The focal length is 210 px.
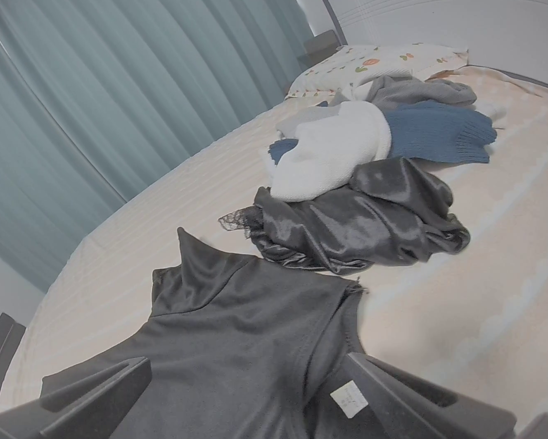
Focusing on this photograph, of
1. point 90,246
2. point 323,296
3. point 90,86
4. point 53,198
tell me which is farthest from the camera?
point 53,198

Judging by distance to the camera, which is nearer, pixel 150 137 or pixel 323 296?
pixel 323 296

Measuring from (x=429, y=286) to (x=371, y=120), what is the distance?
0.197m

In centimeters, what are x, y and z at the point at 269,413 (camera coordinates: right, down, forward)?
(0.2, 14.2, 12.0)

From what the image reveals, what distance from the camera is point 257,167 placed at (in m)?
0.512

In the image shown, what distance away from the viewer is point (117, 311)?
31.0 cm

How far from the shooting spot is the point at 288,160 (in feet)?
0.910

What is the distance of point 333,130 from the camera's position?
260 millimetres

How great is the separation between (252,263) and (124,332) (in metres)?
0.246

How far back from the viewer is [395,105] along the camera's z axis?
30.8 centimetres

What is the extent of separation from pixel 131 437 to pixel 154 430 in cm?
4.0

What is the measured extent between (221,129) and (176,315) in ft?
4.520

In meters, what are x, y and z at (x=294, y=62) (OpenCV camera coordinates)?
(0.164, -1.063, 1.318)

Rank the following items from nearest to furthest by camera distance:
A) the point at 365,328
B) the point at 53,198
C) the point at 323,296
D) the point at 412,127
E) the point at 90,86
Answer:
the point at 365,328
the point at 323,296
the point at 412,127
the point at 90,86
the point at 53,198

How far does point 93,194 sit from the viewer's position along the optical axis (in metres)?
1.263

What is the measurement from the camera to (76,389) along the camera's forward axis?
3.6 centimetres

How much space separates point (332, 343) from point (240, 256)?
0.151 metres

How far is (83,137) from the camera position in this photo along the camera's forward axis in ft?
3.517

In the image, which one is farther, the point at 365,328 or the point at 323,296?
the point at 323,296

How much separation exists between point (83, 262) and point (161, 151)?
89.8 centimetres

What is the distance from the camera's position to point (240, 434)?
11.3 cm

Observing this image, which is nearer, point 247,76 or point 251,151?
point 251,151

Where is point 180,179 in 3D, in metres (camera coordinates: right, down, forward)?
(-0.363, -0.165, 0.795)
